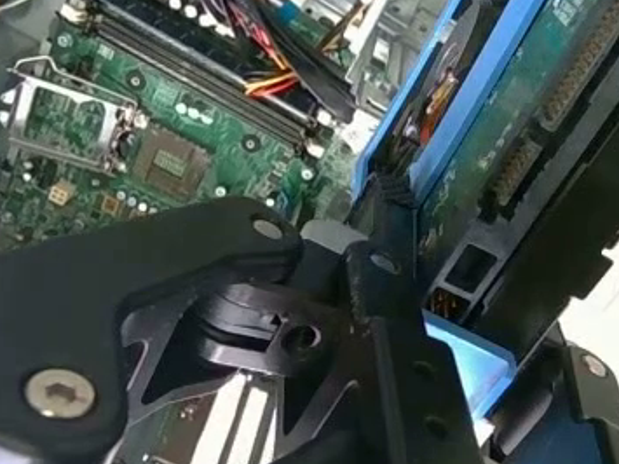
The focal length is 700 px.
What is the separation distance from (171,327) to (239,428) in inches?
15.90

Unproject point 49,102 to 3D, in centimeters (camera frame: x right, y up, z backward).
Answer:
(-15.5, 7.7, -44.7)

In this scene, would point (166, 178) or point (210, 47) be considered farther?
point (166, 178)

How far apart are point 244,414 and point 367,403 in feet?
1.398

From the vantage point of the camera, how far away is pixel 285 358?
10.9 cm

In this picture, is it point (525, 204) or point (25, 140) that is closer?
point (525, 204)

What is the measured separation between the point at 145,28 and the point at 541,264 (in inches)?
12.96

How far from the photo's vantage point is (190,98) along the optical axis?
1.416 feet

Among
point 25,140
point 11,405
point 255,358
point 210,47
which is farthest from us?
point 25,140

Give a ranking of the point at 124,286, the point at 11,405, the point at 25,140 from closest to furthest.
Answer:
1. the point at 11,405
2. the point at 124,286
3. the point at 25,140

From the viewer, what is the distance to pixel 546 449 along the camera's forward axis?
11.0cm

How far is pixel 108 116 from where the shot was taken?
43.8 cm

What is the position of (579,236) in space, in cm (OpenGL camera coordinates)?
(4.5, -0.1, -11.1)

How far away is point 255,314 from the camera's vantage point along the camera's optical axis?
0.365ft

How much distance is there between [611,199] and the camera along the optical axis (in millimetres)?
106

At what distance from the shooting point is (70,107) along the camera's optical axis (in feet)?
1.469

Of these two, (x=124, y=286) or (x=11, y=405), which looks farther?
(x=124, y=286)

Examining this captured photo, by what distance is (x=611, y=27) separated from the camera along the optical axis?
10.2 centimetres

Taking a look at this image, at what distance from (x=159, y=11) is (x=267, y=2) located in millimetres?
79

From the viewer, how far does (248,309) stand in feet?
0.362

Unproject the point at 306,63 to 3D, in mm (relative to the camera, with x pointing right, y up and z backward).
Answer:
(-1, 80, -343)

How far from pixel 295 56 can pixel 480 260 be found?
24.3cm

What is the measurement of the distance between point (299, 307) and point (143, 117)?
0.354 m
